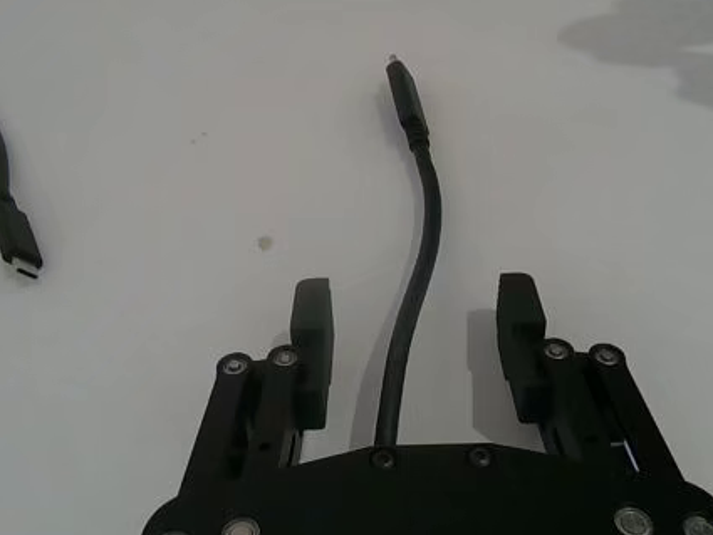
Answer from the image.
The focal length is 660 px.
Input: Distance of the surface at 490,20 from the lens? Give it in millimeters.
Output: Approx. 246 millimeters
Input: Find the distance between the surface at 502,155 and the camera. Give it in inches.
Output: Approx. 8.3 inches
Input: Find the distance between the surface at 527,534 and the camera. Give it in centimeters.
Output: Approx. 9.5 centimeters
